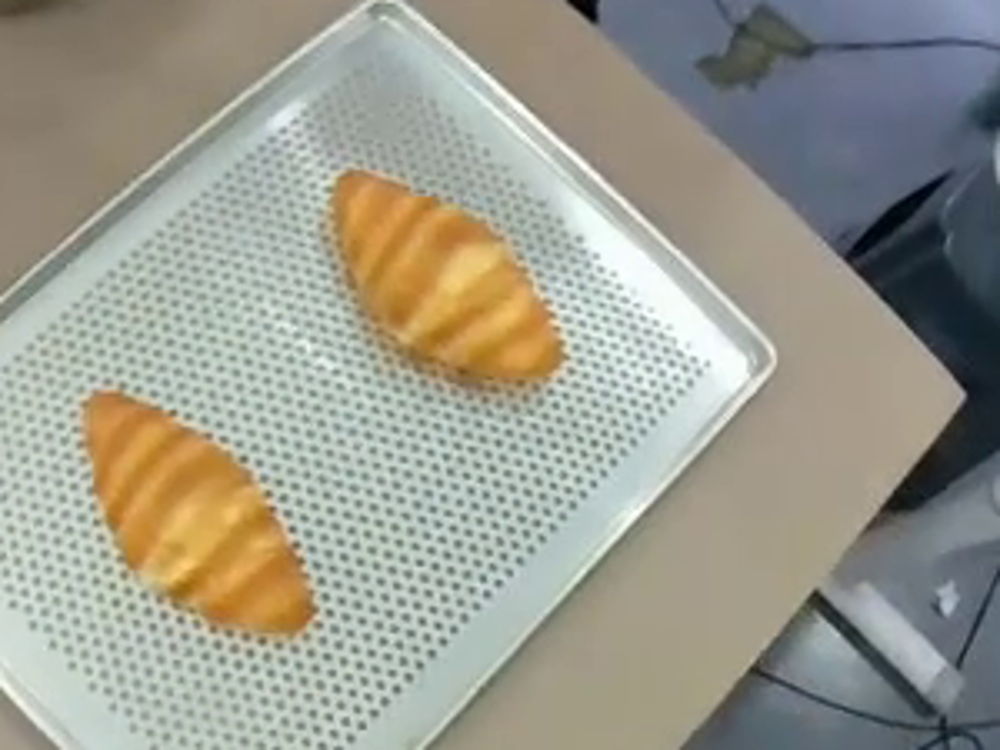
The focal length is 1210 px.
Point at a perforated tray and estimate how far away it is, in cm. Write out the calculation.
Location: (481, 521)
Edges: (82, 230), (519, 646)
Span in pixels = sqrt((519 - 82)^2 + (646 - 230)^2) = 603 px
Physical span ≈ 31.1 cm
Distance from the camera = focal length * physical span / span in pixels = 1210 * 31.1 / 603 = 62.4 cm
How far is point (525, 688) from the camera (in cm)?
59.3
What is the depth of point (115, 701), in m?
0.563
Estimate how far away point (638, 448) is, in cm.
62.4
